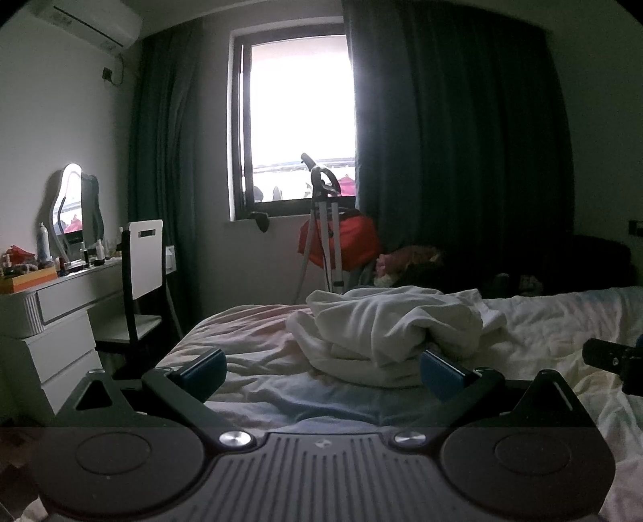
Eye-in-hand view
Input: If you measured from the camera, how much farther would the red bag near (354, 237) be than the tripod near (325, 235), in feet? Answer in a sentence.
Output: Relative to the tripod near (325, 235), the red bag near (354, 237) is further back by 0.7 ft.
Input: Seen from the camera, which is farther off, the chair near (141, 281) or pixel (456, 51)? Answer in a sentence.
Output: Of the two, the chair near (141, 281) and pixel (456, 51), the farther is pixel (456, 51).
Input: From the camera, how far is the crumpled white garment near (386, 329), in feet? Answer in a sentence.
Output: The estimated depth of the crumpled white garment near (386, 329) from the camera is 1.4 ft.
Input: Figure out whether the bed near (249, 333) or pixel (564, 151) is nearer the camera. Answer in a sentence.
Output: Weighing pixel (564, 151) against the bed near (249, 333) for camera distance, the nearer is the bed near (249, 333).
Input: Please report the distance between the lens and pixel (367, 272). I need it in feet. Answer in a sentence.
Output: In this image, the depth of pixel (367, 272) is roughly 5.3 ft.
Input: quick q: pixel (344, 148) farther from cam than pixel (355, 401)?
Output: Yep.
